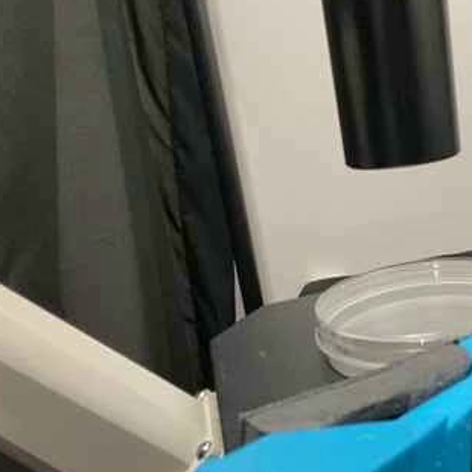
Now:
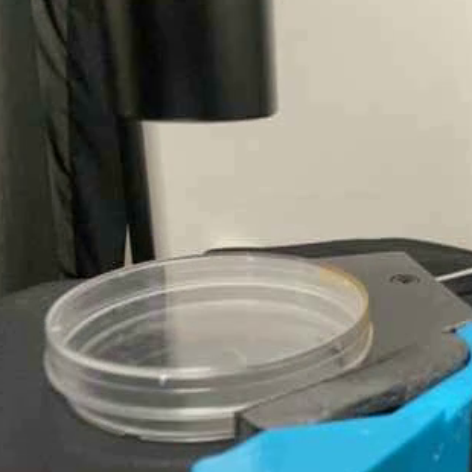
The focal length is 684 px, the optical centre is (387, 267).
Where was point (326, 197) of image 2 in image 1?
[408, 221]
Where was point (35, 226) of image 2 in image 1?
[161, 281]
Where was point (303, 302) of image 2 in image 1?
out of view
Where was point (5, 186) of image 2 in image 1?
[136, 249]
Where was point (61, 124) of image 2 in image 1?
[171, 188]
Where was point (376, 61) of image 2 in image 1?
hidden
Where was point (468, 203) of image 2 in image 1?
out of view
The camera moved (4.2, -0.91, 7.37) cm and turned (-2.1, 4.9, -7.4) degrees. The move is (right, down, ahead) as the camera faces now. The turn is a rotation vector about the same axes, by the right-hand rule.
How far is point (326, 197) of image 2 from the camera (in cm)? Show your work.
In image 1: (408, 221)
Lens distortion: small
With the camera's turn undone = (408, 221) rotated by (2.1, -4.9, 7.4) degrees = (357, 195)
Parallax in x = 357 − 326 = 31 px
Pixels from centre = 357 − 387 = -30 px
Depth = (focal length × move right − pixels from centre × move ahead) / parallax = (684 × 4.2 − (-30) × 7.37) / 31 = (2872.8 − (-221.1)) / 31 = 3093.9 / 31 = 99.8 cm
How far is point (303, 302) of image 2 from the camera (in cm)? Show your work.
In image 1: out of view, so can't triangulate
Depth ≈ 22.1 cm
